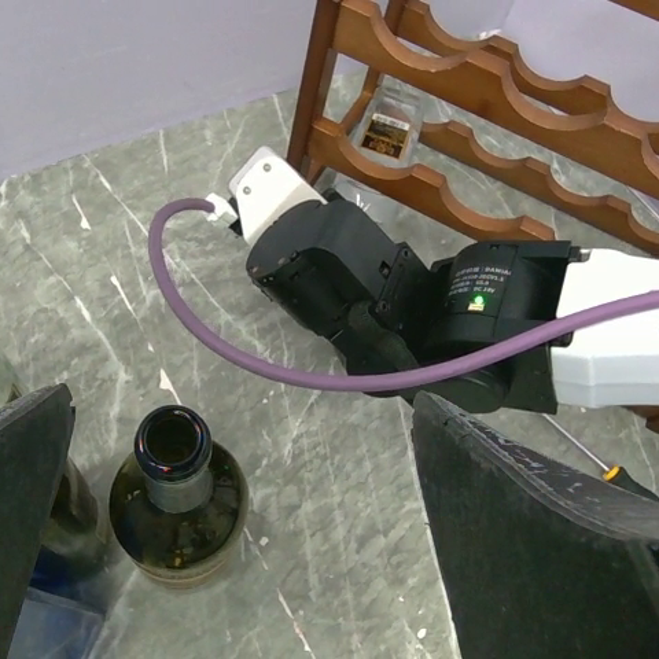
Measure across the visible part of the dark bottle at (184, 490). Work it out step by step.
Actual span ≈ 7.2 cm
Edges: (125, 550), (224, 451)
Span in the image = sqrt((224 - 125)^2 + (550 - 451)^2) = 140 px
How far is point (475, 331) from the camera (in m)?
0.274
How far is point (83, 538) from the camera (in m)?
0.394
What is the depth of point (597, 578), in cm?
6.7
